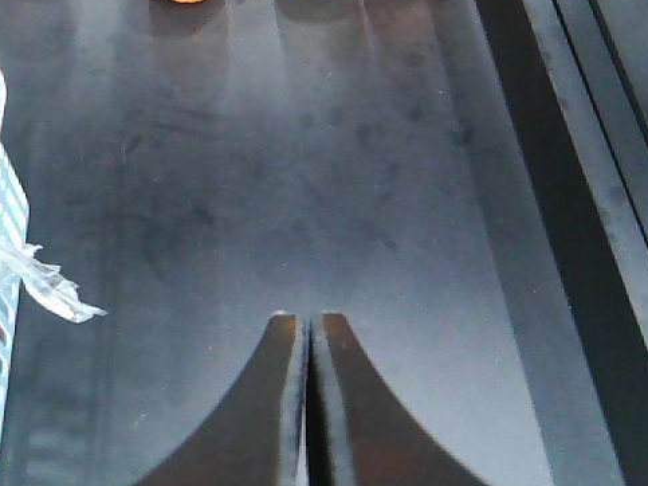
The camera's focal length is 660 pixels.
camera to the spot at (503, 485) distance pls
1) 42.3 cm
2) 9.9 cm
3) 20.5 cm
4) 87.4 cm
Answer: 1
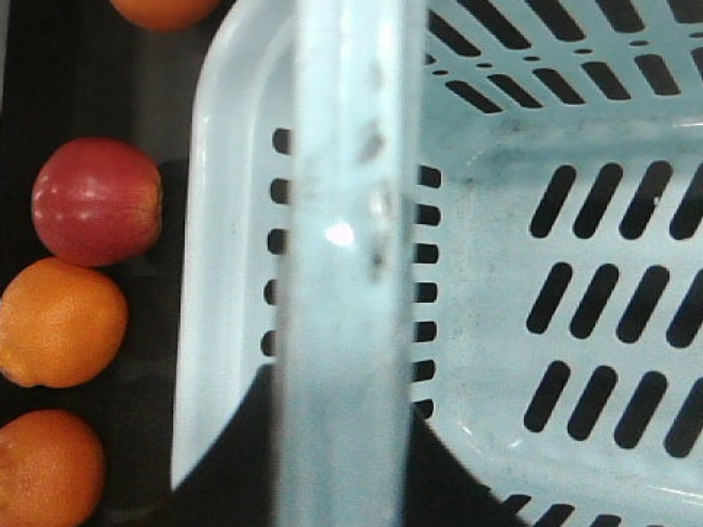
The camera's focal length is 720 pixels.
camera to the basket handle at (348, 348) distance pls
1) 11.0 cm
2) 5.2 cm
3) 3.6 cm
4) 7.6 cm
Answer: 4
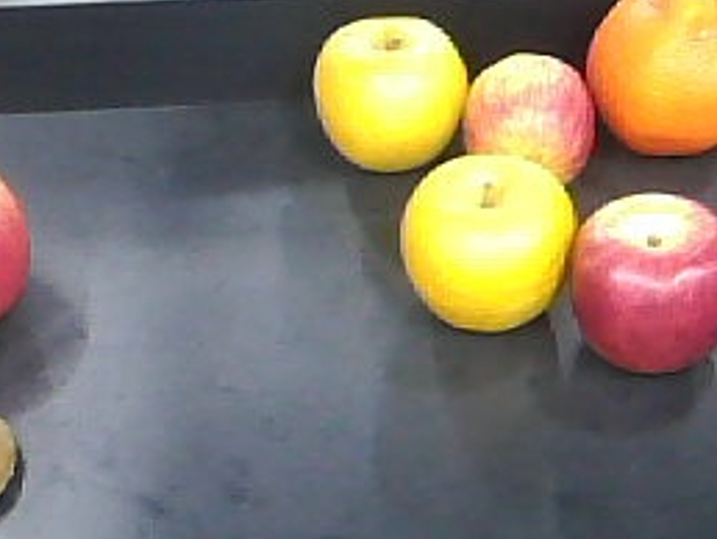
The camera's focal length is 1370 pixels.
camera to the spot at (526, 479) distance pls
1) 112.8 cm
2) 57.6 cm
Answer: 2
